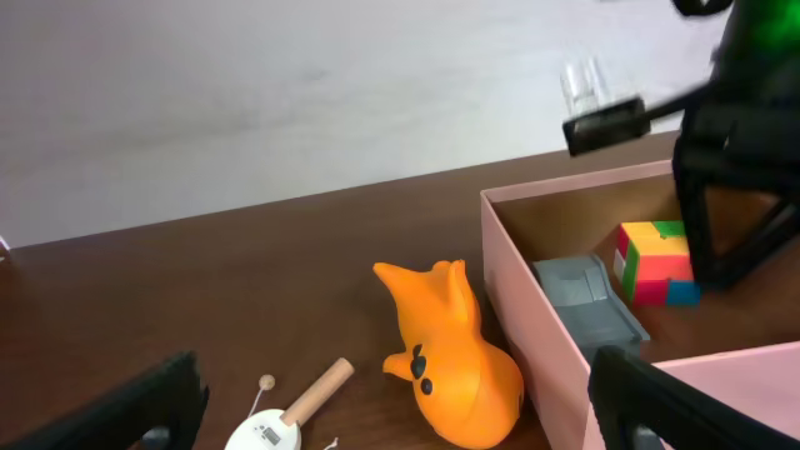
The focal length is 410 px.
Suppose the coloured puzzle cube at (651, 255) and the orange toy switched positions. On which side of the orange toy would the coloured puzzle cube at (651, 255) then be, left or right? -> left
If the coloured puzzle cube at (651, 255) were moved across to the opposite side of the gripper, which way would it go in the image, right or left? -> left
